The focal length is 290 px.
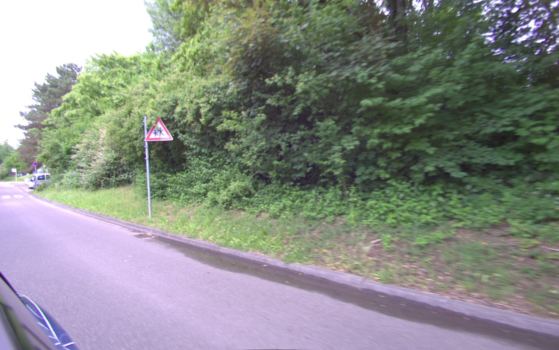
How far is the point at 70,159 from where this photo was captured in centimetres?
2103

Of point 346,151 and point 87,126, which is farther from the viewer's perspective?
point 87,126

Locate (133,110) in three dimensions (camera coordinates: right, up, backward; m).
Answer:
(-4.98, 2.16, -10.23)

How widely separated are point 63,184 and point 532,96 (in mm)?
25491

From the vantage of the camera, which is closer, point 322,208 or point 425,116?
point 425,116

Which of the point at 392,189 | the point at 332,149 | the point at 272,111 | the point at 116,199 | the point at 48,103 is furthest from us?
the point at 48,103

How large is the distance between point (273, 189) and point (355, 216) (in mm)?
2452

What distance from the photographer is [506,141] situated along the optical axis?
211 inches

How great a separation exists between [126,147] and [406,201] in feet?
40.4

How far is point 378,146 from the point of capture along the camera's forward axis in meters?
5.54

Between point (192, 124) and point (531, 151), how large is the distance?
7.93 m

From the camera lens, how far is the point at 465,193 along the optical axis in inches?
187

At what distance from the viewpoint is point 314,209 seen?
6099mm

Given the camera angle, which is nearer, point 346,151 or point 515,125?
point 515,125

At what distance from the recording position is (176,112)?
8267mm

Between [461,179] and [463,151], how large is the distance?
105 centimetres

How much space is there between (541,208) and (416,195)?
5.41 feet

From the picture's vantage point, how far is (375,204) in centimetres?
531

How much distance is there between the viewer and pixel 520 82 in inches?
201

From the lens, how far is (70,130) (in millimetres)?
24010

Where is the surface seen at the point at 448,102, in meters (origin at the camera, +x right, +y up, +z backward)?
(2.59, 1.04, -4.34)

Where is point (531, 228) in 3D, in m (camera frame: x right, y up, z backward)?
(3.45, -0.71, -3.91)

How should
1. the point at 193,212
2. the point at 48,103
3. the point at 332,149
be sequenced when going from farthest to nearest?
the point at 48,103
the point at 193,212
the point at 332,149
